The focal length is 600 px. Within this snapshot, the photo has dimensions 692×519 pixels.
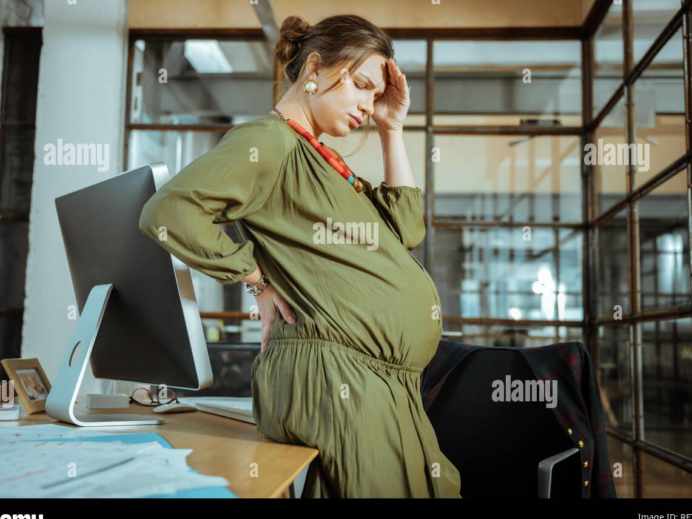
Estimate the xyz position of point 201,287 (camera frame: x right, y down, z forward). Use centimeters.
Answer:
(-96, 18, 399)

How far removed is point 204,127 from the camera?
407 centimetres

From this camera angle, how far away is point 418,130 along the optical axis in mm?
3983

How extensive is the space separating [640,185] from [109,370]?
265 cm

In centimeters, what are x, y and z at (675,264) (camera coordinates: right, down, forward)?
(136, 2, 249)

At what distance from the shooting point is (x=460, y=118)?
3.99 m

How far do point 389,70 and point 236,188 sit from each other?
394 millimetres

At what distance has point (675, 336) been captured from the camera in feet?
8.17

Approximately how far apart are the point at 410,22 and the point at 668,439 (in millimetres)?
2953

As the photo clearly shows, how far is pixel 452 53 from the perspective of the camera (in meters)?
4.07

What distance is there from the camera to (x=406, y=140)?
13.1 feet

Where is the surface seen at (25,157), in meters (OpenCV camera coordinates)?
(-2.23, -0.71, 4.21)

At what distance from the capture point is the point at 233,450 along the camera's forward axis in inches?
31.5

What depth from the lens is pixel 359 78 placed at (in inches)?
39.9

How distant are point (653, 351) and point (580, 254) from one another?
3.90 ft

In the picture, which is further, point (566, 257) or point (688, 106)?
point (566, 257)

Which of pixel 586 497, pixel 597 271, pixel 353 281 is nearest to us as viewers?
pixel 353 281

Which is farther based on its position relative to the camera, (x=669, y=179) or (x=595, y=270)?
(x=595, y=270)

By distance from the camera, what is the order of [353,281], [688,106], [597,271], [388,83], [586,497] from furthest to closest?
[597,271] > [688,106] > [586,497] > [388,83] > [353,281]

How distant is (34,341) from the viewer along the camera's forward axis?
379 cm

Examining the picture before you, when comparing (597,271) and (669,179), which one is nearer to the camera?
(669,179)

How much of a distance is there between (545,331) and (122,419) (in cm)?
320

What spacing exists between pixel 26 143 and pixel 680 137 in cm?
402
